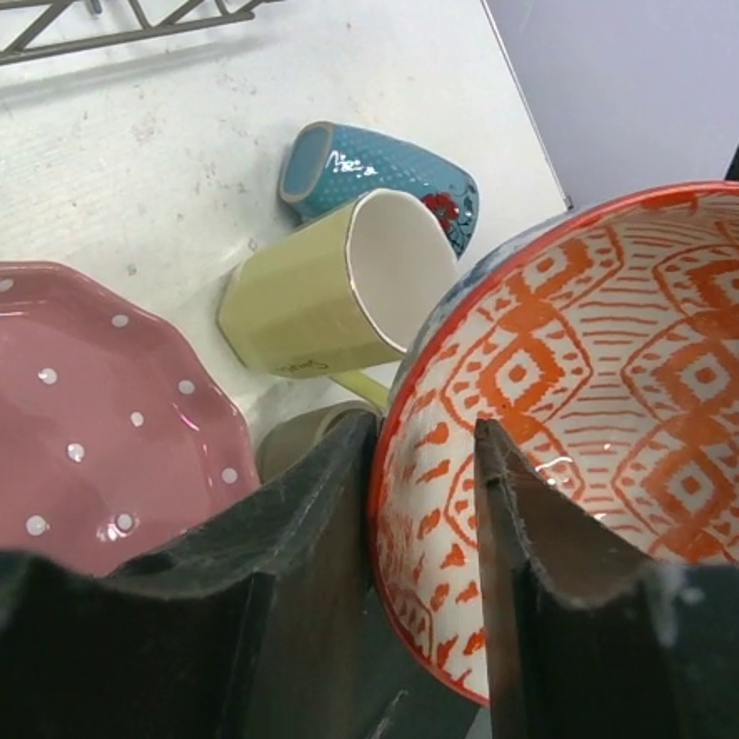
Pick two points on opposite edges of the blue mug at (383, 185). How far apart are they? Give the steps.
Physical size ≈ 12.0 cm
Endpoints: (284, 164), (478, 206)
Size in the image = sqrt((478 - 284)^2 + (206 - 164)^2) = 198 px
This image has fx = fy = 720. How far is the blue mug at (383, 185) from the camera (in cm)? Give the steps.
Depth = focal length * physical size / size in the image = 720 * 12.0 / 198 = 43.6 cm
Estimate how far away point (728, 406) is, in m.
0.180
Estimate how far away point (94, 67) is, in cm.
35.7
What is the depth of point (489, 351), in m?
0.168
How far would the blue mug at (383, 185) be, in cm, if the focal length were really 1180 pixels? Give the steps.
Depth = focal length * physical size / size in the image = 1180 * 12.0 / 198 = 71.5 cm
